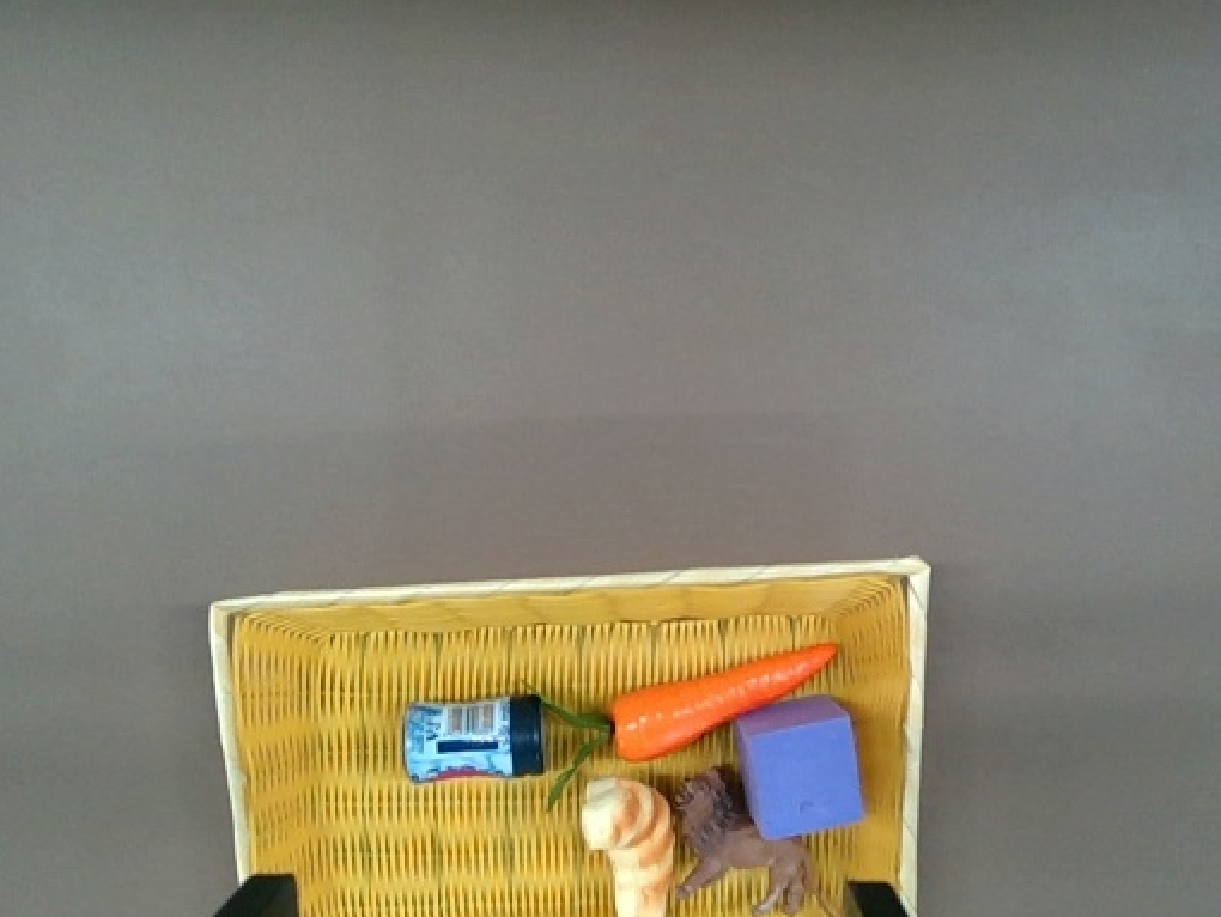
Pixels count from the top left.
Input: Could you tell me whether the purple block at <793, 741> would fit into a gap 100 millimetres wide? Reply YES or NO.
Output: YES
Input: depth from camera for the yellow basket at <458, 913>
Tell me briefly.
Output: The camera is separated from the yellow basket at <458, 913> by 585 millimetres.
